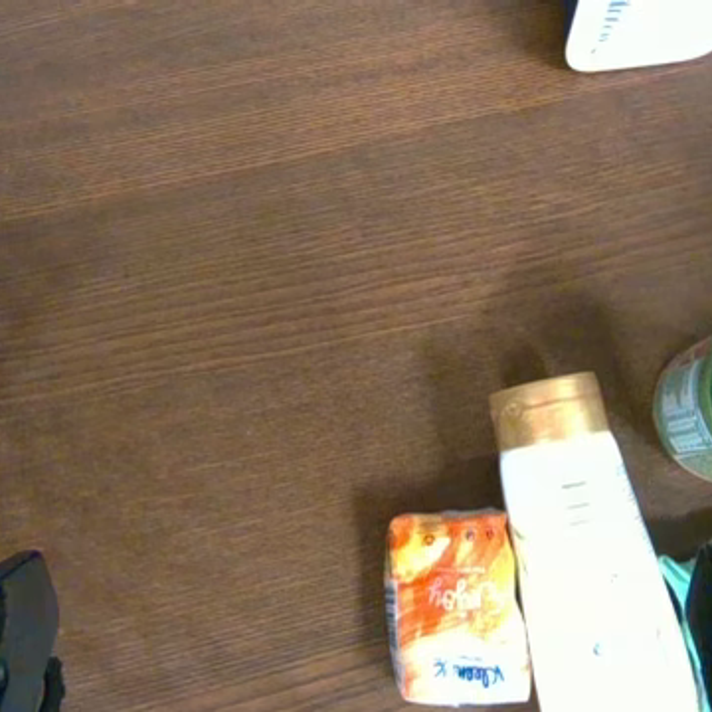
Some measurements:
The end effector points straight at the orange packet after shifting 33 mm right and 140 mm down.
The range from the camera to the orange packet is 262 mm.
